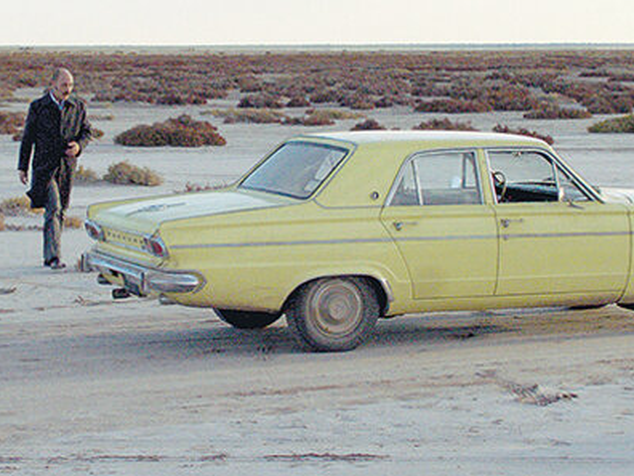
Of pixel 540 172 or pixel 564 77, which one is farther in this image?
pixel 564 77

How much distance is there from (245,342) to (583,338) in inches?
97.5

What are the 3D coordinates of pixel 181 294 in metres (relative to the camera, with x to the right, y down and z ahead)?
(-0.87, 0.36, 9.17)

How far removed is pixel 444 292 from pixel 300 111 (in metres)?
37.2

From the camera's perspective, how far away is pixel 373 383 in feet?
29.5

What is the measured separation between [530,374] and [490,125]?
30.2m

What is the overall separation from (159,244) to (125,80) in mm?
65098

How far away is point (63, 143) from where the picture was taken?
13643mm

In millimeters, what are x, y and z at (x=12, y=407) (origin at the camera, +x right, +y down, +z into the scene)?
(-1774, 989, 8261)

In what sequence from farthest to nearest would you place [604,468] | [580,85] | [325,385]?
[580,85], [325,385], [604,468]

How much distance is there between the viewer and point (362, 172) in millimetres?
9795

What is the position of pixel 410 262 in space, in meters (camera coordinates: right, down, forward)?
(0.64, 0.16, 9.83)

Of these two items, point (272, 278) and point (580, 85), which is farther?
point (580, 85)

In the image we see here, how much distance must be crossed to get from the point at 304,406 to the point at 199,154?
21.0 m

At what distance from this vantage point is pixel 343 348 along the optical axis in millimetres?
9880

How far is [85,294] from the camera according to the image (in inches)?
497

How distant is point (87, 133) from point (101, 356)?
4490mm

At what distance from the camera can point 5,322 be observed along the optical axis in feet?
36.7

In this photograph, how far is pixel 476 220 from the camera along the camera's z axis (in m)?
10.0

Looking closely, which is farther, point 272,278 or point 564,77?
point 564,77

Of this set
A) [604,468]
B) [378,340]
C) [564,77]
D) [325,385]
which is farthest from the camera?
[564,77]

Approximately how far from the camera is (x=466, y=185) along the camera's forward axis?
1014 cm

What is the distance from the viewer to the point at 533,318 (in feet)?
38.1
